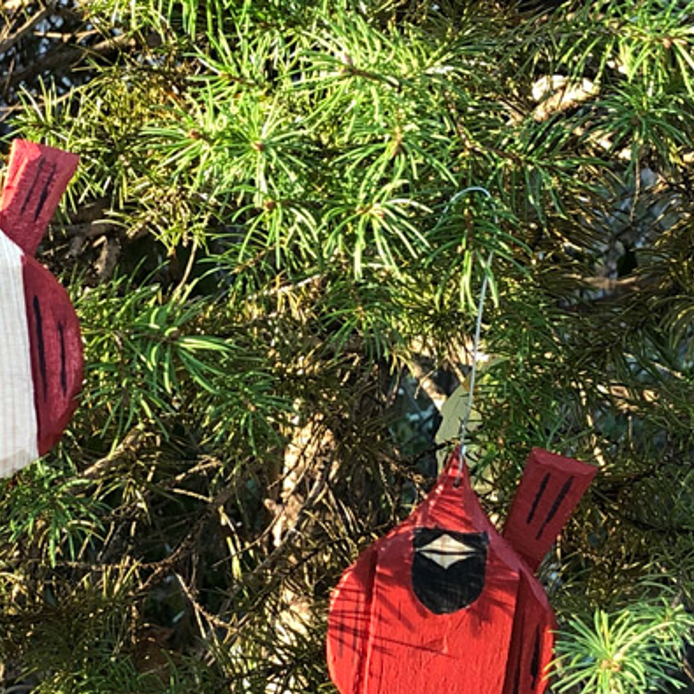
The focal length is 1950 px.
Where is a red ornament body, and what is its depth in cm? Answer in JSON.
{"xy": [454, 612], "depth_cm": 56.6}
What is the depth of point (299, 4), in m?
0.550
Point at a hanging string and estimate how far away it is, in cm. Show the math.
Position in the image: (477, 327)
Edge pixels: (455, 485), (473, 187)
Span in the image = √((473 − 455)² + (485 − 187)²) = 299 px
True span ≈ 8.7 cm
Depth = focal length × true span ÷ span in the image = 1950 × 8.7 ÷ 299 = 56.7 cm
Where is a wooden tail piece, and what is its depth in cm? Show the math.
Position in the image: (545, 503)
Edge pixels: (520, 554), (564, 457)
Span in the image = √((564 − 520)² + (554 − 457)²) = 107 px
True span ≈ 3.1 cm
Depth = focal length × true span ÷ span in the image = 1950 × 3.1 ÷ 107 = 56.5 cm
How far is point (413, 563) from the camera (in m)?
0.565
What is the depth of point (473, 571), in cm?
56.3
